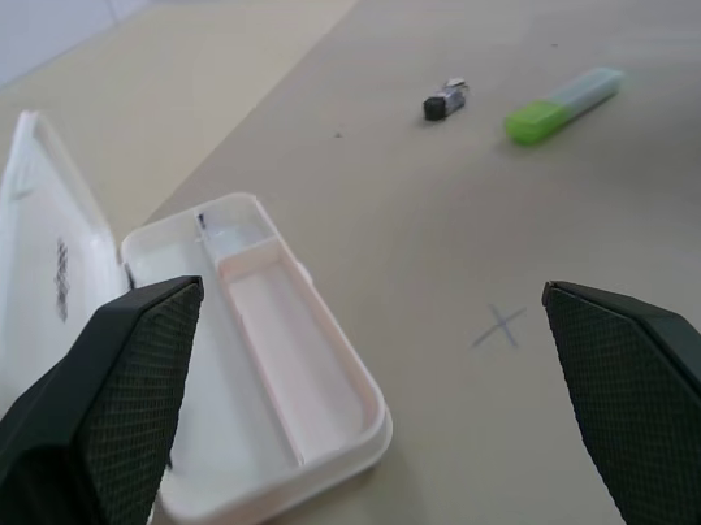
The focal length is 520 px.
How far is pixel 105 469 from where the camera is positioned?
61 mm

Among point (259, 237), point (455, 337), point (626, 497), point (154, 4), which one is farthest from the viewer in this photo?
point (154, 4)

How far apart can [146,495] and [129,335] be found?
0.077 feet

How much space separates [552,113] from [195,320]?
0.305m

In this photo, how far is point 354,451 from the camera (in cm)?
16.6

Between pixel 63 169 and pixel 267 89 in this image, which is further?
pixel 267 89

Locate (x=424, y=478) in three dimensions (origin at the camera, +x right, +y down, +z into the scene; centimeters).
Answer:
(2.4, 7.2, 16.7)

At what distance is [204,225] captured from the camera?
0.313 m

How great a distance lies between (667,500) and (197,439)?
17.1cm

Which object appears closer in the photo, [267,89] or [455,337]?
[455,337]

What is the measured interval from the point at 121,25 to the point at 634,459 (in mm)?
916

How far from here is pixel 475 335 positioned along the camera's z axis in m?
0.215

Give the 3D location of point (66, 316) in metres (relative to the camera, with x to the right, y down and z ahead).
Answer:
(-0.101, 0.019, 0.177)

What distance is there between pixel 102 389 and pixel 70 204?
212 mm

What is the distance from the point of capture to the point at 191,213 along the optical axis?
0.309 m

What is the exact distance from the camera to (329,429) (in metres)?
0.193

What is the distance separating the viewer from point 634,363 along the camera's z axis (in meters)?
0.074

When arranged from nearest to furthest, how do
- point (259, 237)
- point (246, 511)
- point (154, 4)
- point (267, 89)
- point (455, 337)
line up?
point (246, 511)
point (455, 337)
point (259, 237)
point (267, 89)
point (154, 4)

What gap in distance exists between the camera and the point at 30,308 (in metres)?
0.149

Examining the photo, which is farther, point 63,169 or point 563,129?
point 563,129

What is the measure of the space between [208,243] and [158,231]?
3.3cm

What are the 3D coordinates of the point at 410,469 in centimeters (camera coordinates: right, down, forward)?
(2.0, 7.0, 17.1)

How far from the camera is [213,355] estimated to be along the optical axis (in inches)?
9.14
